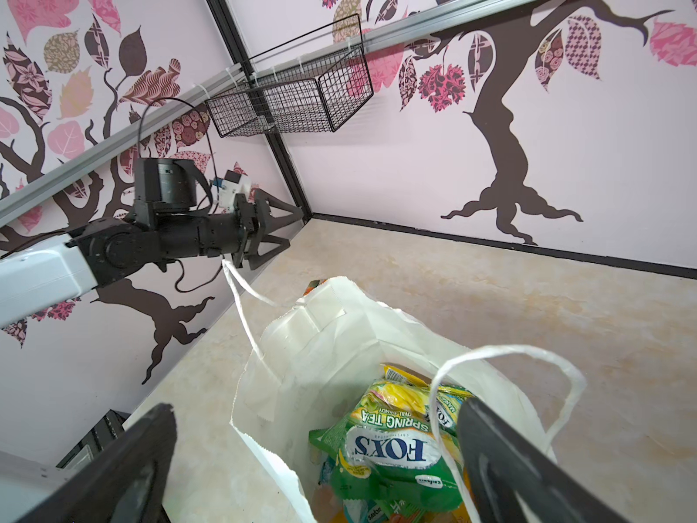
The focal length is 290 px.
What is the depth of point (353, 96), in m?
0.66
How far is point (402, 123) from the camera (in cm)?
63.7
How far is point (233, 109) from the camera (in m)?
0.77
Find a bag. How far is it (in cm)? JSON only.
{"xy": [323, 351], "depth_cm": 36.4}
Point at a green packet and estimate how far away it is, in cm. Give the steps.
Pixel: (381, 445)
Edge pixels: (334, 469), (433, 439)
Size in the image = √((433 - 334)² + (469 - 439)²) = 103 px
Physical size ≈ 10.1 cm
Distance = focal length × physical size / size in the image = 290 × 10.1 / 103 = 28.4 cm
